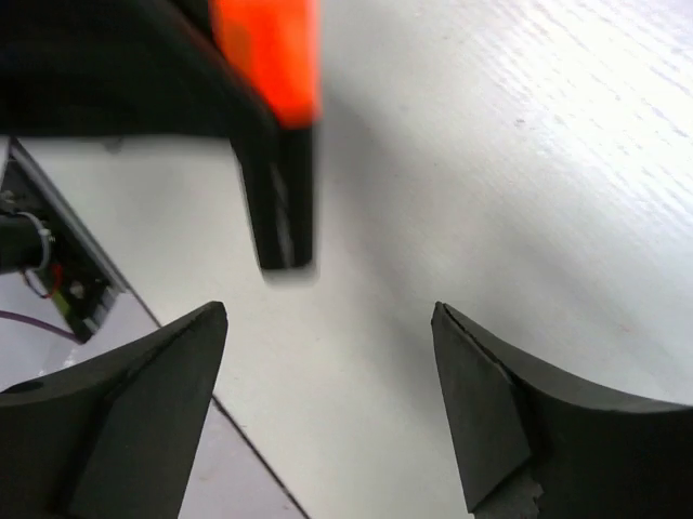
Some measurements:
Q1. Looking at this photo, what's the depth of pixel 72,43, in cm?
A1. Around 11.2 cm.

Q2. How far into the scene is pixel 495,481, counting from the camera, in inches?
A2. Looks like 3.6 in.

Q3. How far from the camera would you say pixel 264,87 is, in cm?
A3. 12.4 cm.

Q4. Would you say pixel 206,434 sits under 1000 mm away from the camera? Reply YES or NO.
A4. YES

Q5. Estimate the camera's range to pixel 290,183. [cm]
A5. Maybe 15.4 cm.

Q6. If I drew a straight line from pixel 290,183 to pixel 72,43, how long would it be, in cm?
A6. Roughly 7.4 cm in a straight line.

